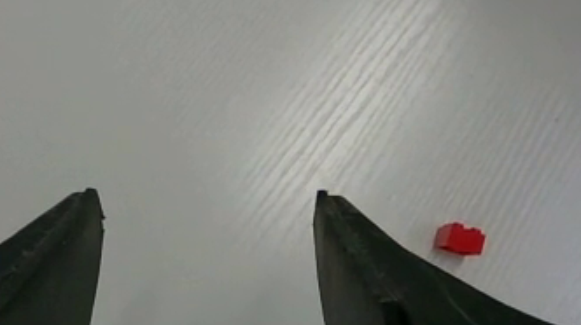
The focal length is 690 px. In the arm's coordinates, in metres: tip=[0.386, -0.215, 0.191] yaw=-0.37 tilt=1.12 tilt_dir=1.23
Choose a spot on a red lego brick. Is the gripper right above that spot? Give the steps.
Red lego brick: pixel (461, 240)
Going straight down, the gripper lands at: (247, 260)
Gap right in the image ≈ 0.096 m
Gap up in the image ≈ 0.006 m
Image right, in the arm's axes = (cos(yaw), sin(yaw)) = (cos(-0.37), sin(-0.37)) = (0.932, -0.362)
Image up, in the arm's axes = (-sin(yaw), cos(yaw)) = (0.362, 0.932)
Move = gap right × image right + gap up × image up = 0.096 × (0.932, -0.362) + 0.006 × (0.362, 0.932) = (0.092, -0.029) m
Target = tip + move = (0.386, -0.215) + (0.092, -0.029) = (0.478, -0.244) m
Distance to move = √(0.092² + (-0.029)²) = 0.096 m
Lined up (within 0.02 m)? 0.096 ≥ 0.02, so no
